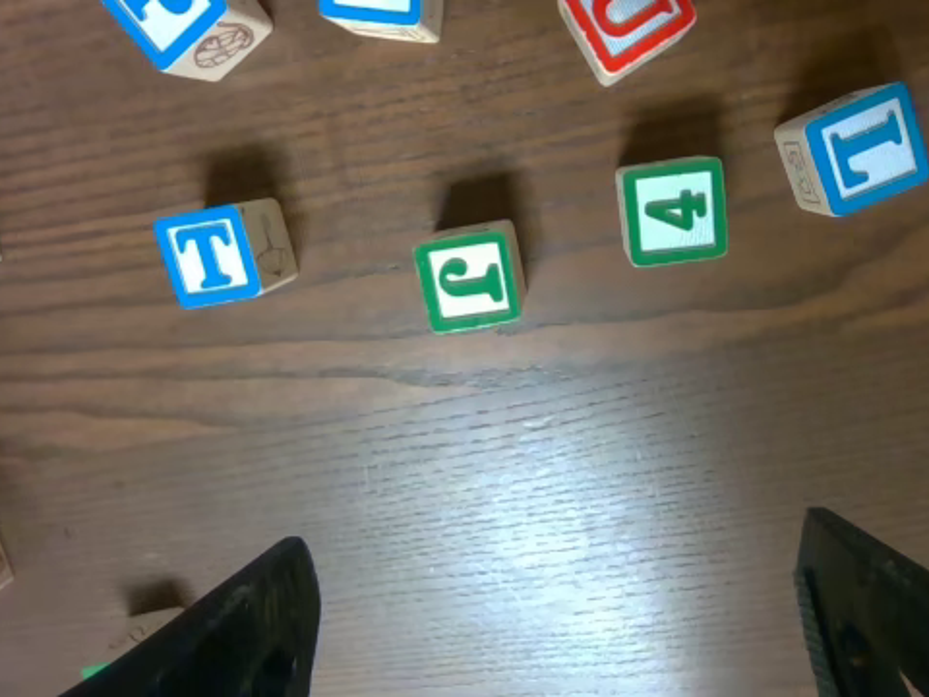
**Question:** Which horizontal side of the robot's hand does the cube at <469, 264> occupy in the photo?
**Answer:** left

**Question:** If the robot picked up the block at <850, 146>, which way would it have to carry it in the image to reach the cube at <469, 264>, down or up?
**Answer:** down

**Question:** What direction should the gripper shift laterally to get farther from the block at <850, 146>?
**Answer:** left

